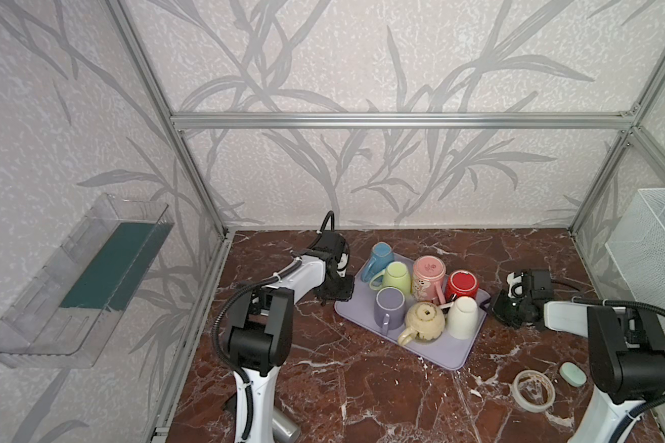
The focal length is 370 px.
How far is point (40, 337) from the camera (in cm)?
62.1
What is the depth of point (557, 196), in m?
1.199
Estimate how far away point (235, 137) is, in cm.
102.4
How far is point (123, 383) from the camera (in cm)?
82.3
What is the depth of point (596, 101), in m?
0.954
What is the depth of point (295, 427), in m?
0.822
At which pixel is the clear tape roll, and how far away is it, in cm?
(533, 391), 89.6 cm
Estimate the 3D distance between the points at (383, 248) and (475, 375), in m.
0.413
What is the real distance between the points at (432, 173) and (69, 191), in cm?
86.6
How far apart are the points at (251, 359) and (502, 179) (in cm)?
90.4
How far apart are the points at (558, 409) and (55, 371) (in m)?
1.023
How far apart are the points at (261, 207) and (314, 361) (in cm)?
55.6
